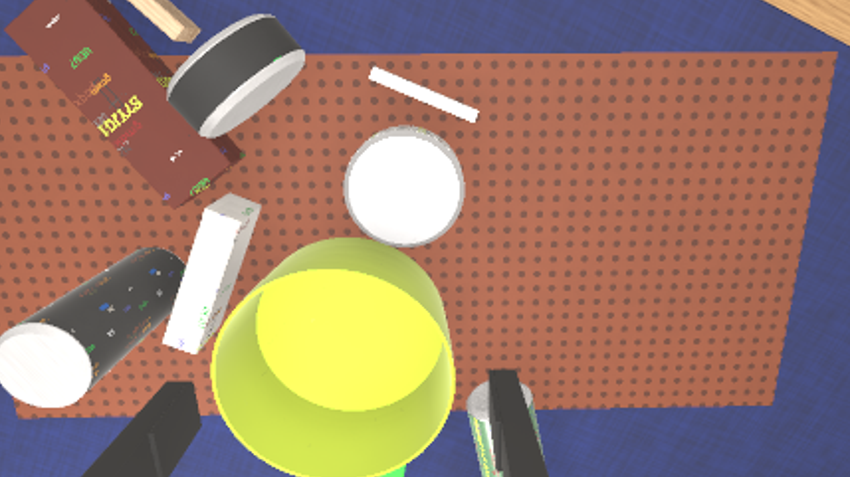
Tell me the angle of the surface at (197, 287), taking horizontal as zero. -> 0 degrees
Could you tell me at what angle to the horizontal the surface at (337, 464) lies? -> 88 degrees
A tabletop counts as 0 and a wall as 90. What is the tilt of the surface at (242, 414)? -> 88 degrees
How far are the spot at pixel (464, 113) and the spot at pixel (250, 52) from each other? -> 0.145 m
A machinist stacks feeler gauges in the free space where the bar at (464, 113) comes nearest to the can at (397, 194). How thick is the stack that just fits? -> 0.019 m
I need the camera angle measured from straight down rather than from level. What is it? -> 18 degrees
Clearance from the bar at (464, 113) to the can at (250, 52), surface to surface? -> 0.044 m
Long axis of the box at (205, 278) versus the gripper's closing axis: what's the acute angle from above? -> 65 degrees
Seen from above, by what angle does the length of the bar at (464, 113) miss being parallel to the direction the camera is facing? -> 71 degrees
